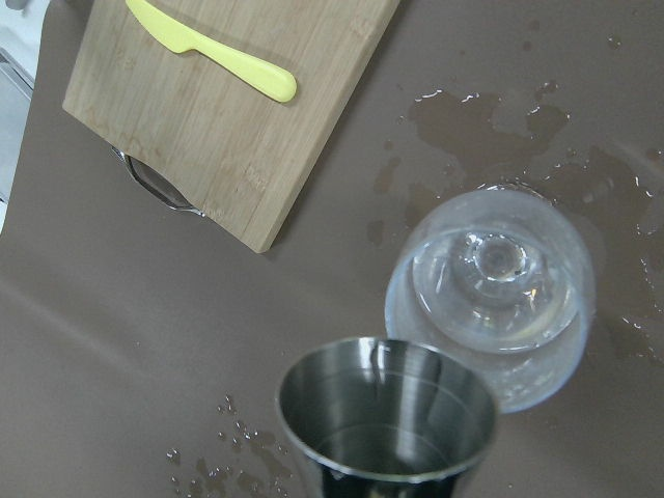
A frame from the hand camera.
[request] Identify the one closer to the camera: the surface at <215, 93> or the surface at <608, 375>.
[reply] surface at <608, 375>
[request] what depth is the surface at <351, 189> at
In cm, please. Round it.
[reply] 37
[request] I need the actual distance from the surface at <215, 93> to the surface at <273, 335>, not the on-screen one. In cm, please. Round it.
[reply] 21
[request] Estimate how far from the lens the surface at <273, 335> is. In cm, please. Round it.
[reply] 42
[request] How far into the scene is the surface at <558, 64>, counting from the camera, in cm? Round it.
[reply] 30
[request] Please verify whether the lens is less than 30 cm from the surface at <10, 450>. True or false?
[reply] false
[request] How far off is the surface at <601, 356> from whoever took this picture, in cm? Round it.
[reply] 32
